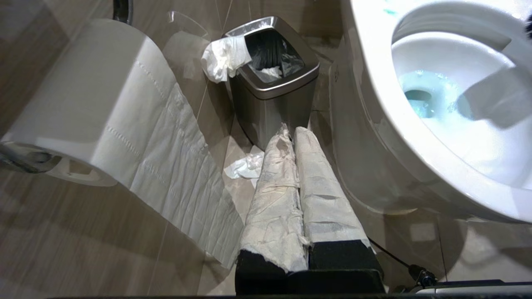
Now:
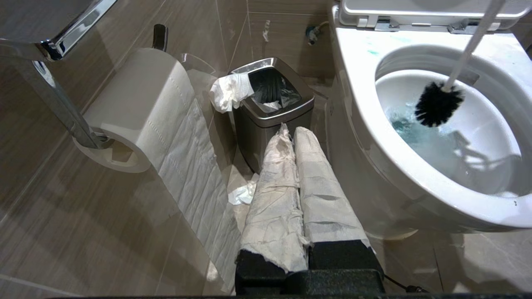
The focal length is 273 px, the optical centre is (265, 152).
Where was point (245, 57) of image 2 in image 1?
[242, 13]
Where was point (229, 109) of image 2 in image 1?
[224, 79]
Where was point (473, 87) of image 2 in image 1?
[502, 53]
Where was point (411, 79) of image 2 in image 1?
[432, 43]
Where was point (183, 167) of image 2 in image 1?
[165, 171]
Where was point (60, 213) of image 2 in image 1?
[15, 232]
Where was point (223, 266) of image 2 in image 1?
[221, 250]
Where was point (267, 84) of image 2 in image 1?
[266, 47]
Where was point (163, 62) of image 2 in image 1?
[127, 40]
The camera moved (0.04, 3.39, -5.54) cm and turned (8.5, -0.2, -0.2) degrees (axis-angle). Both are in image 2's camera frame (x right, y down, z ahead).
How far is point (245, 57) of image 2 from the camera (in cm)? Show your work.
Match in image 1: (242, 13)
Lens distortion: small
With the camera's turn undone = (242, 13) rotated by (-8.5, 0.2, 0.2) degrees = (245, 61)
Parallax in y = 61 − 57 = 4 px, too small to triangulate
Depth ≈ 103.6 cm
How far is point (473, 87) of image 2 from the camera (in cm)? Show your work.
Match in image 1: (502, 53)
Lens distortion: small
With the camera's turn undone = (502, 53) rotated by (-8.5, 0.2, 0.2) degrees = (494, 97)
Parallax in x = 494 − 473 = 21 px
Pixels from centre = 494 − 265 = 229 px
Depth = (focal length × move right − pixels from centre × move ahead) / parallax = (273 × 0.04 − 229 × (-5.54)) / 21 = (10.92 − (-1268.66)) / 21 = 1279.58 / 21 = 60.9 cm
